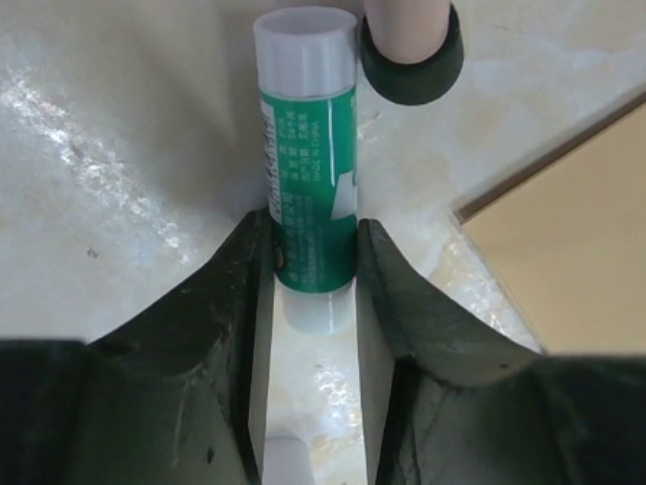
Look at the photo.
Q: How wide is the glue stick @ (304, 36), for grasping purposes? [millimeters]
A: 18 millimeters.
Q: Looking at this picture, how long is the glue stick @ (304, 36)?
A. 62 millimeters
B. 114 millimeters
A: A. 62 millimeters
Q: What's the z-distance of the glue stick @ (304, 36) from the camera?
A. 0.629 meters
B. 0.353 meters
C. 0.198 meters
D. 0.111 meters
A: D. 0.111 meters
